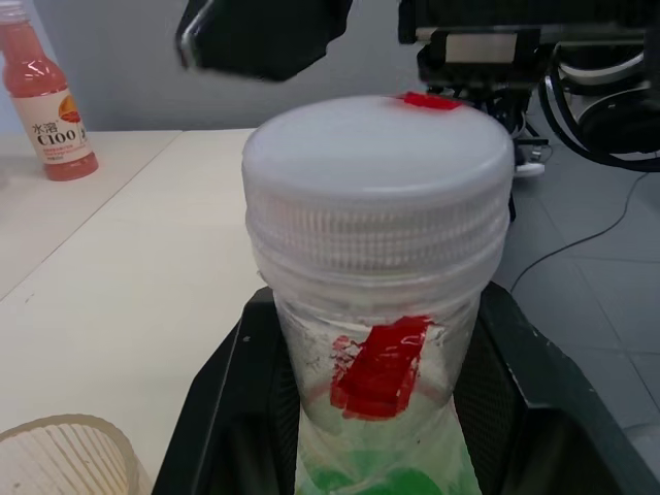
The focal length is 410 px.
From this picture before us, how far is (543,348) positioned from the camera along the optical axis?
62 millimetres

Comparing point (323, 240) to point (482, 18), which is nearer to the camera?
point (323, 240)

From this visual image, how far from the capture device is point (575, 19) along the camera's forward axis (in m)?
0.10

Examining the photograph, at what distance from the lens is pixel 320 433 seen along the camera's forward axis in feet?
0.25

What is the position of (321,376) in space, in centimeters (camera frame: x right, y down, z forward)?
(-0.1, 2.0, 6.4)

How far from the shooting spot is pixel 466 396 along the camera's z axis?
0.07 metres

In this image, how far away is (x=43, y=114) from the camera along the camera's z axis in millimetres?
479

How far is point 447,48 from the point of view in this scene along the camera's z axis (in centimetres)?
12.8

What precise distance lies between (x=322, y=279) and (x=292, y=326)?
0.043 ft

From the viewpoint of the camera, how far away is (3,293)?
34.0cm

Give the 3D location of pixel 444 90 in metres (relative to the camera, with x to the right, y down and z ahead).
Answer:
(0.040, -0.055, 0.141)

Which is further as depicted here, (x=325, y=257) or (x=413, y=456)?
(x=413, y=456)

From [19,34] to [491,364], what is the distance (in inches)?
23.35

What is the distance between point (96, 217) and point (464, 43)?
0.43 metres

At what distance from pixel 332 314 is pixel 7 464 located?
0.488 ft

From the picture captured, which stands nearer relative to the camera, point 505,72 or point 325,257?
point 325,257

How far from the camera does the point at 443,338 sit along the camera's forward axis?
60mm

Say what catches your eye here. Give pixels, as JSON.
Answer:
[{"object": "cap", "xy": [377, 164]}]
